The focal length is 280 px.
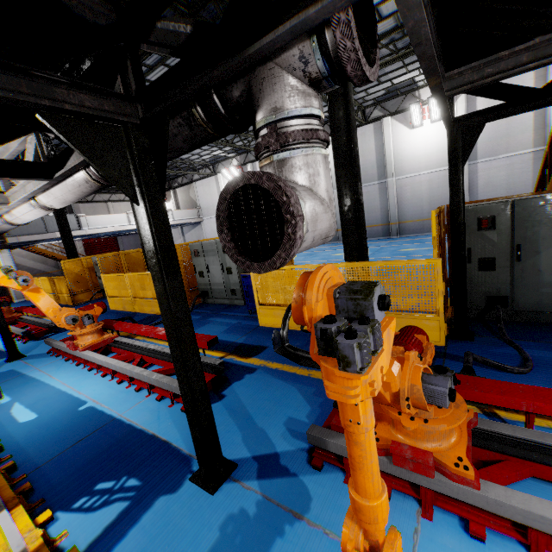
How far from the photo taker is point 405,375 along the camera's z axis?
76.9 inches

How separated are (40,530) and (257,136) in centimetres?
371

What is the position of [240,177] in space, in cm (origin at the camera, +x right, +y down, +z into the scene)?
(-20, -56, 157)

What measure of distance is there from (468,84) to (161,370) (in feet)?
19.0

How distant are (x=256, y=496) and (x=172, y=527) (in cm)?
76

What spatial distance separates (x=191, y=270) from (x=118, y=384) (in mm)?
5466

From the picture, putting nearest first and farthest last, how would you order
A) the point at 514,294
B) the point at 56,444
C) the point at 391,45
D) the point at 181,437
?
the point at 181,437 → the point at 56,444 → the point at 514,294 → the point at 391,45

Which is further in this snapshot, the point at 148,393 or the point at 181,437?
the point at 148,393

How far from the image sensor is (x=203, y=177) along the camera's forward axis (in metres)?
29.0

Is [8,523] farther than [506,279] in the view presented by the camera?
No

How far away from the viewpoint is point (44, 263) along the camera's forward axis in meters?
28.8

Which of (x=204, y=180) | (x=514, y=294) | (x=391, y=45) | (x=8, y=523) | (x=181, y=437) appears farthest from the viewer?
(x=204, y=180)

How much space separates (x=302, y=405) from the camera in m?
3.73

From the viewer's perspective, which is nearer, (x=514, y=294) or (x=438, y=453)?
(x=438, y=453)

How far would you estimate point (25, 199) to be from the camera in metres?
4.21

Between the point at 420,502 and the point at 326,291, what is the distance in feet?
7.29

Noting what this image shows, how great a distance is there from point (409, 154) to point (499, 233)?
52.2ft

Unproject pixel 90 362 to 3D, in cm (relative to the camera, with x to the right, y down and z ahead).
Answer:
(-411, 192, 611)

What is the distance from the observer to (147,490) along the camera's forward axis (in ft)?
9.31

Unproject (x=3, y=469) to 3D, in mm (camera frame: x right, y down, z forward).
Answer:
(-3317, 2353, 3354)

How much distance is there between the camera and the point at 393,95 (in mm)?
17812

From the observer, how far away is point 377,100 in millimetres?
18234

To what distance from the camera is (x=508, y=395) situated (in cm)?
250
